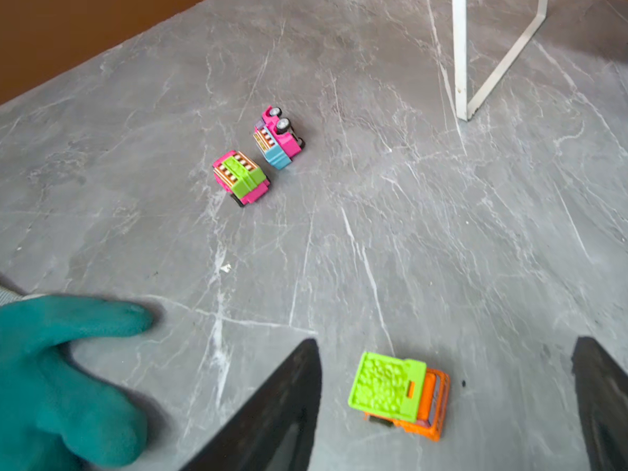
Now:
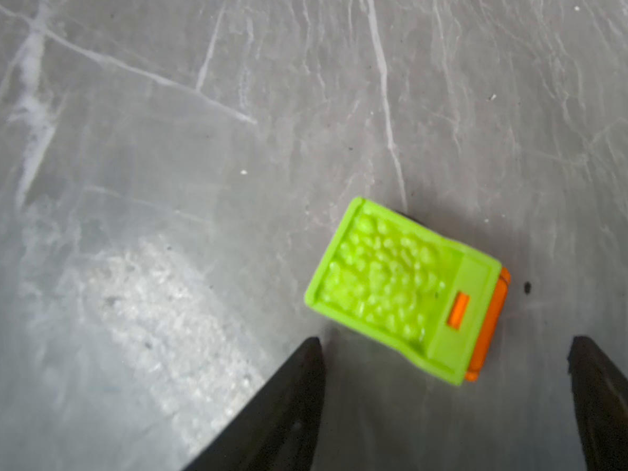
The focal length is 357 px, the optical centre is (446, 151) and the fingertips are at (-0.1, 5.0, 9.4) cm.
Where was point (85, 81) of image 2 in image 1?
[240, 336]
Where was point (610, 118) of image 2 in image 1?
[494, 276]
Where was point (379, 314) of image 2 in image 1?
[380, 403]
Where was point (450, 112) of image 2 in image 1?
[410, 299]
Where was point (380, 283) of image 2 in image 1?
[378, 388]
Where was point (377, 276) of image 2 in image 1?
[376, 384]
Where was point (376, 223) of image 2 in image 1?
[374, 361]
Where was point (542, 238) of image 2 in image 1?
[468, 353]
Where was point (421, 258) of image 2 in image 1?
[394, 372]
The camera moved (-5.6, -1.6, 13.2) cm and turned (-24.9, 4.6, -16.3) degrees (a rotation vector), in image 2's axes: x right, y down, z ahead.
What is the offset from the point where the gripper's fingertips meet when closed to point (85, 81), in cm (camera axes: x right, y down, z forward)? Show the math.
Match in image 1: (240, 336)
Lens distortion: small
With the camera's turn undone = (240, 336) rotated by (24.9, -4.6, 16.3) degrees = (198, 109)
Disparity in x = 198 − 85 = 113 px
Pixels from centre = 198 − 446 = -248 px
Depth = (focal length × move right − pixels from centre × move ahead) ÷ disparity = (357 × (-5.6) − (-248) × 13.2) ÷ 113 = (-1999.2 − (-3273.6)) ÷ 113 = 1274.4 ÷ 113 = 11.3 cm
Right of the camera = (x − centre x) × depth ÷ focal length = (85 − 446) × 11.3 ÷ 357 = -11.4 cm
Down from the camera = (y − centre y) × depth ÷ focal length = (81 − 151) × 11.3 ÷ 357 = -2.2 cm
From the fingertips = (right, down, depth) − fingertips = (-11.4, -2.2, 11.3) − (-0.1, 5.0, 9.4) = (-11.3, -7.2, 1.9) cm
Between the fingers? no
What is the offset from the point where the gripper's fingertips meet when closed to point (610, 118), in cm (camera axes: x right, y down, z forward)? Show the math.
Match in image 1: (494, 276)
Lens distortion: small
With the camera's turn undone = (494, 276) rotated by (24.9, -4.6, 16.3) degrees = (450, 122)
Disparity in x = 450 − 610 = -160 px
Pixels from centre = 450 − 446 = 4 px
Depth = (focal length × move right − pixels from centre × move ahead) ÷ disparity = (357 × (-5.6) − 4 × 13.2) ÷ (-160) = (-1999.2 − 52.8) ÷ (-160) = -2052 ÷ (-160) = 12.8 cm
Right of the camera = (x − centre x) × depth ÷ focal length = (610 − 446) × 12.8 ÷ 357 = 5.9 cm
Down from the camera = (y − centre y) × depth ÷ focal length = (118 − 151) × 12.8 ÷ 357 = -1.2 cm
From the fingertips = (right, down, depth) − fingertips = (5.9, -1.2, 12.8) − (-0.1, 5.0, 9.4) = (6.0, -6.2, 3.4) cm
Between the fingers? no
